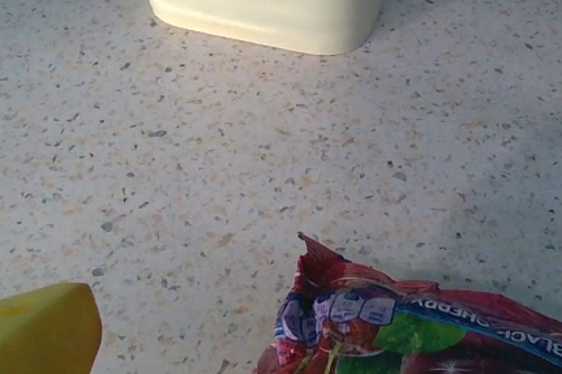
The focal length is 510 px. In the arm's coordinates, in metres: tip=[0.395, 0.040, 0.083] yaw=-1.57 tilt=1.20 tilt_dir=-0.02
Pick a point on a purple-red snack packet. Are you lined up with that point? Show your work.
Purple-red snack packet: pixel (445, 364)
Where the gripper would land if lowered vertically: (341, 369)
Offset right in the image ≈ 0.024 m
Offset up in the image ≈ 0.001 m
Image right, in the arm's axes = (cos(yaw), sin(yaw)) = (cos(-1.57), sin(-1.57)) = (0.001, -1.000)
Image up, in the arm's axes = (-sin(yaw), cos(yaw)) = (1.000, 0.001)
Move = offset right × image right + offset up × image up = 0.024 × (0.001, -1.000) + 0.001 × (1.000, 0.001) = (0.001, -0.024) m
Target = tip + move = (0.395, 0.040) + (0.001, -0.024) = (0.396, 0.016) m
Length of the move = √(0.001² + (-0.024)²) = 0.024 m
Lined up (within 0.02 m)? 0.024 ≥ 0.02, so no
